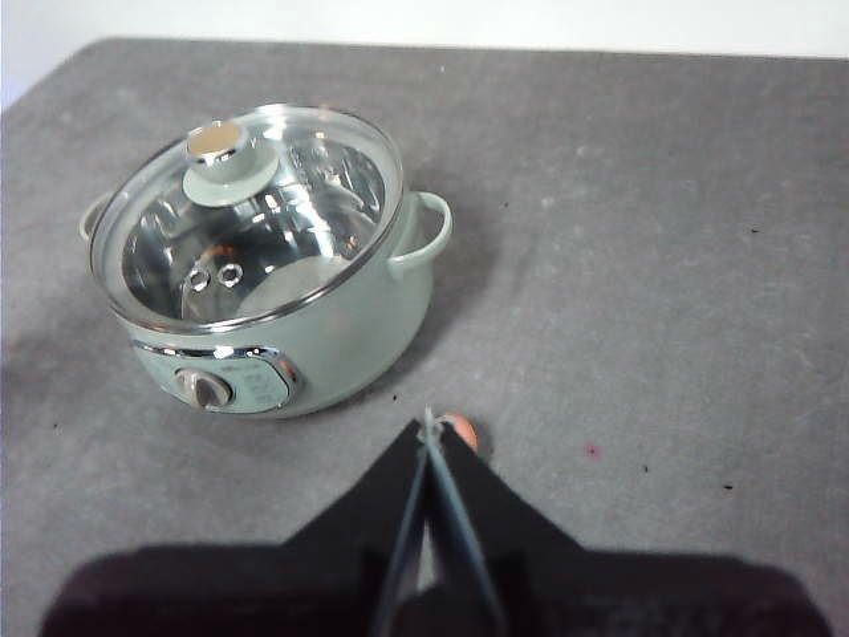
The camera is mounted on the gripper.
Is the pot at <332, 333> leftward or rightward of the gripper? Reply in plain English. The lateral correction needed for the pot at <332, 333> is to the left.
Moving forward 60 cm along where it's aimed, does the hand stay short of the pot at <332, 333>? no
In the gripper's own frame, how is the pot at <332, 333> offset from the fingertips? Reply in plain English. Measured from the fingertips in the gripper frame, the pot at <332, 333> lies 7.0 cm to the left, 8.7 cm down and 26.2 cm forward.
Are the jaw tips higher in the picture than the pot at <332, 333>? No.
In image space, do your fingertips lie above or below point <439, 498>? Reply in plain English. The fingertips appear above point <439, 498> in the picture.
